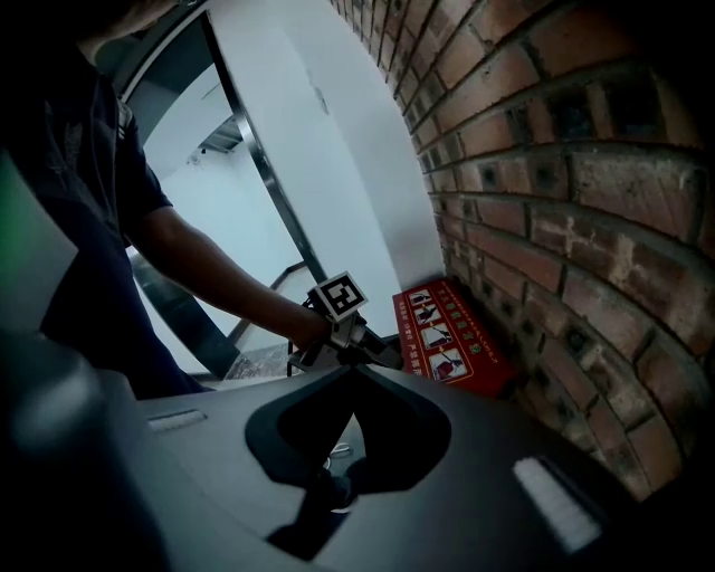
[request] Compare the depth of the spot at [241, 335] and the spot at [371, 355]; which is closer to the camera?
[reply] the spot at [371, 355]
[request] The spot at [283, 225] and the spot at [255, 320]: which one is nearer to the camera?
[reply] the spot at [255, 320]
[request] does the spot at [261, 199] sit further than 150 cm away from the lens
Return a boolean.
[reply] true
